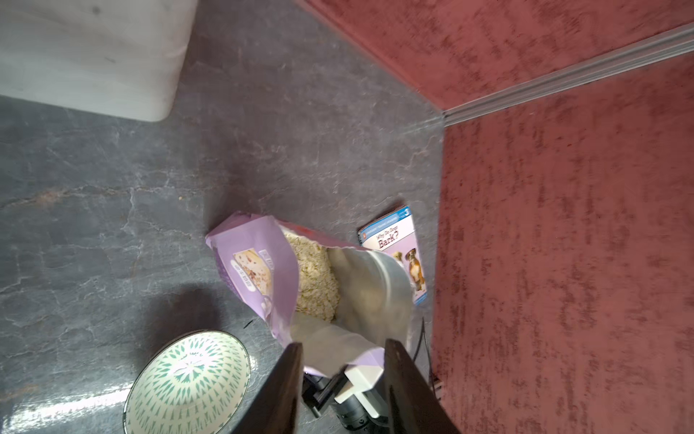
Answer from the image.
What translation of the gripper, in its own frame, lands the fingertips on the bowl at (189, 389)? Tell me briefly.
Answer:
18.8 cm left, 22.3 cm down and 11.3 cm forward to reach the bowl at (189, 389).
